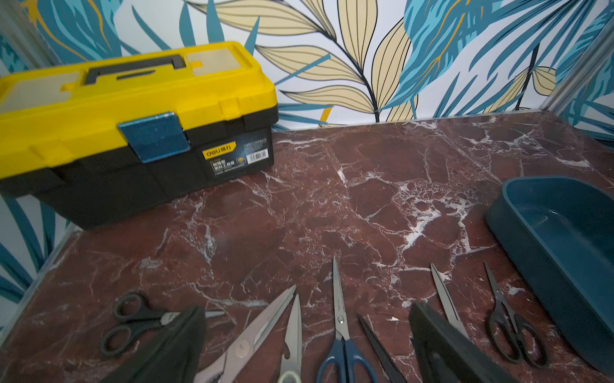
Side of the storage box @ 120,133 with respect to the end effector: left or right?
left
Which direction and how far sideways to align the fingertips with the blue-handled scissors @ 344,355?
right: 43 millimetres
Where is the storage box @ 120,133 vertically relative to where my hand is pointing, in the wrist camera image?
up: 27 millimetres
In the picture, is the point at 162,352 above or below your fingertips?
below
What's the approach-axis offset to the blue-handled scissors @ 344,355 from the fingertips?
76 millimetres
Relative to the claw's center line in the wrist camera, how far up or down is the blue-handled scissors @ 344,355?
down: 180 millimetres
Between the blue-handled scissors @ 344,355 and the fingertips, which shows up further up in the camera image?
the fingertips
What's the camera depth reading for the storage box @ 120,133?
265 millimetres
